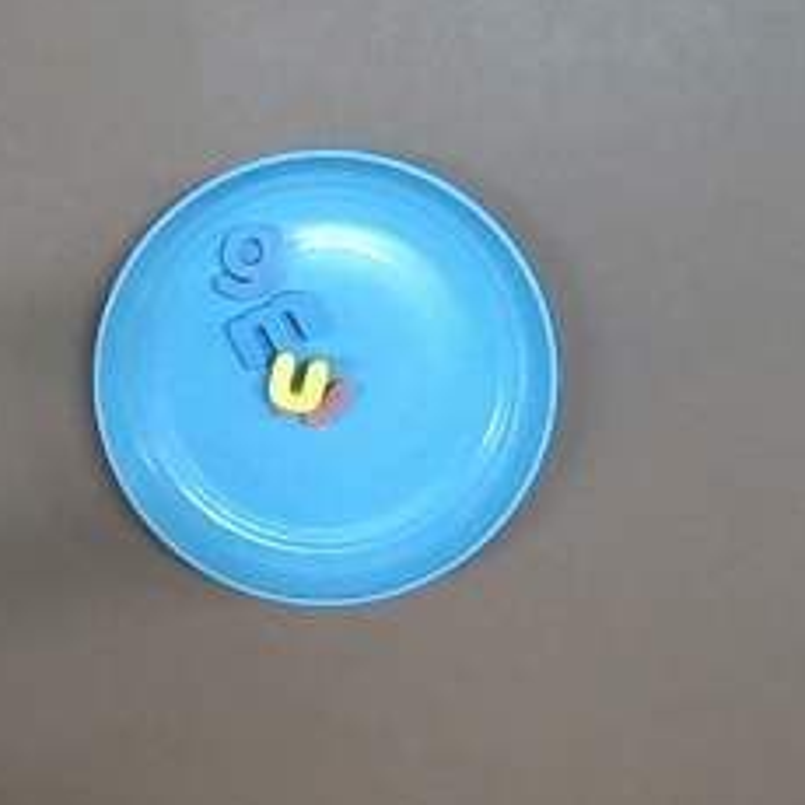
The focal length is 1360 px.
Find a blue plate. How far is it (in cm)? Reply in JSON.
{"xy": [341, 260], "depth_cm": 58.8}
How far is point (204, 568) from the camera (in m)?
0.59
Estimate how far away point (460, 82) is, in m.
0.58
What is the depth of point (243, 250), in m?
0.59
